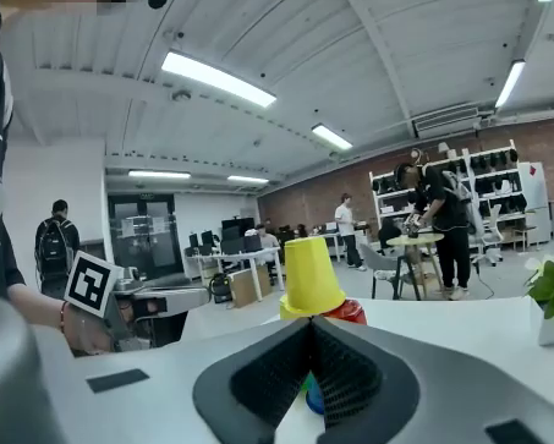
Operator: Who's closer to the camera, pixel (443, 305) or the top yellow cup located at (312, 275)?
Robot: the top yellow cup located at (312, 275)
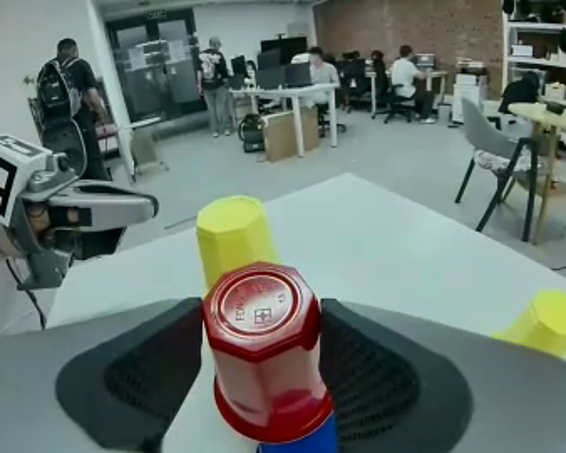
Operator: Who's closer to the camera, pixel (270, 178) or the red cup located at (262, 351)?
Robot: the red cup located at (262, 351)
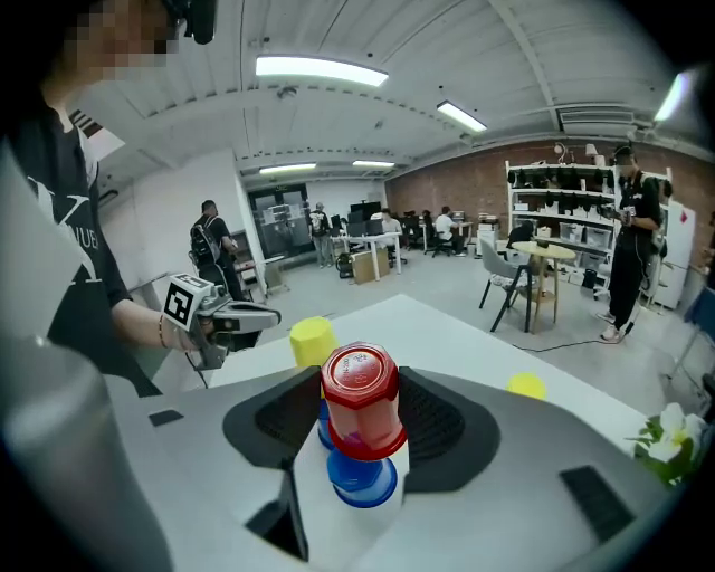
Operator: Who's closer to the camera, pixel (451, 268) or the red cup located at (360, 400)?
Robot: the red cup located at (360, 400)
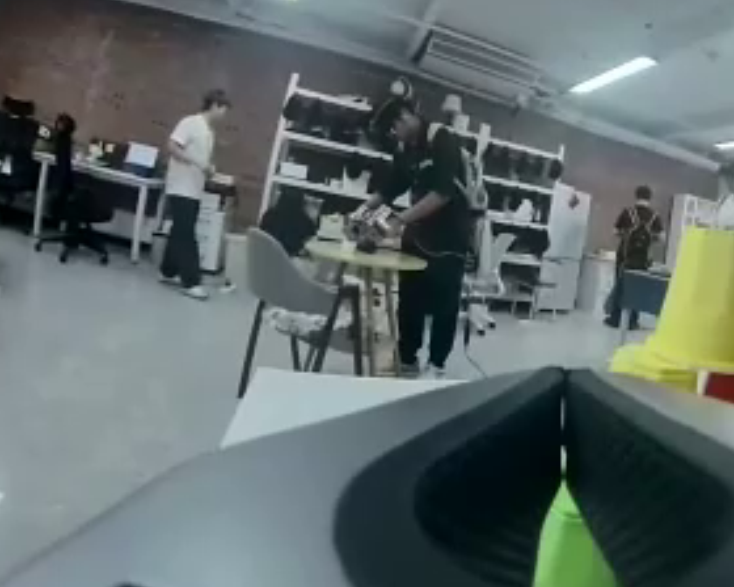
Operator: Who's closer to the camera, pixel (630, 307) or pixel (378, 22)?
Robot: pixel (630, 307)
